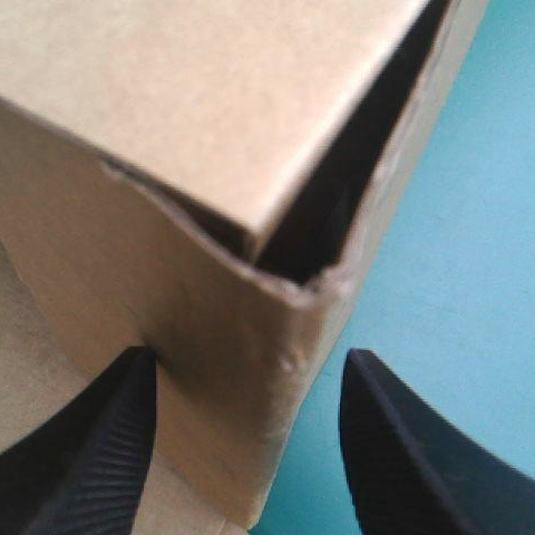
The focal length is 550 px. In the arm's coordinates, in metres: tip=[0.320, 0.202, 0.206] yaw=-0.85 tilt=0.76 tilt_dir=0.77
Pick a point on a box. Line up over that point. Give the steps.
Box: pixel (185, 169)
Where the gripper would land: (249, 386)
Offset right in the picture ≈ -0.008 m
Offset up in the picture ≈ 0.021 m
Picture right, in the arm's axes = (cos(yaw), sin(yaw)) = (cos(-0.85), sin(-0.85)) = (0.660, -0.751)
Picture up, in the arm's axes = (-sin(yaw), cos(yaw)) = (0.751, 0.660)
Move = offset right × picture right + offset up × picture up = -0.008 × (0.660, -0.751) + 0.021 × (0.751, 0.660) = (0.010, 0.020) m
Goal = tip + move = (0.320, 0.202) + (0.010, 0.020) = (0.330, 0.222) m
Length of the move = √(0.010² + 0.020²) = 0.022 m
Lined up before moving (within 0.02 m)? 0.022 ≥ 0.02, so no
